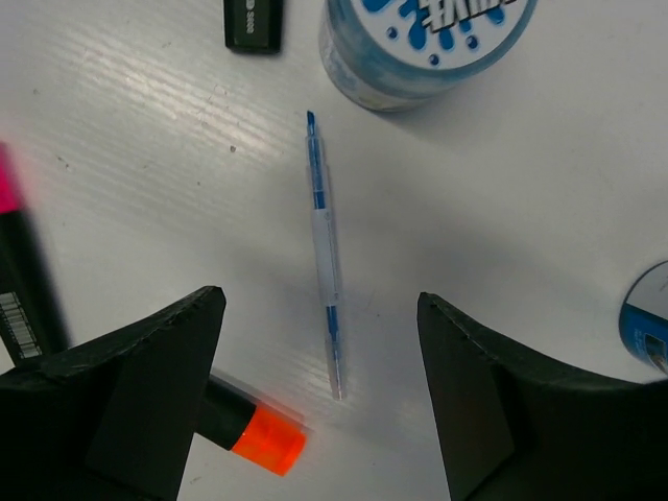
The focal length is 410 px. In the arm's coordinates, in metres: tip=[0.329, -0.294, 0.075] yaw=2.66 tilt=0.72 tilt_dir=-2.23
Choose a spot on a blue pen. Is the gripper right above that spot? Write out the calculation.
Blue pen: pixel (324, 221)
Going straight down, the gripper lands at: (305, 266)
Error right in the picture ≈ 0.009 m
Error up in the picture ≈ 0.023 m
Picture right, in the arm's axes = (cos(yaw), sin(yaw)) = (cos(2.66), sin(2.66)) = (-0.886, 0.463)
Picture up, in the arm's axes = (-sin(yaw), cos(yaw)) = (-0.463, -0.886)
Move = error right * picture right + error up * picture up = 0.009 * (-0.886, 0.463) + 0.023 * (-0.463, -0.886) = (-0.019, -0.016) m
Goal = tip + move = (0.329, -0.294) + (-0.019, -0.016) = (0.310, -0.310) m
Distance to move = sqrt((-0.019)^2 + (-0.016)^2) = 0.025 m
Lined up (within 0.02 m)? 0.025 >= 0.02, so no
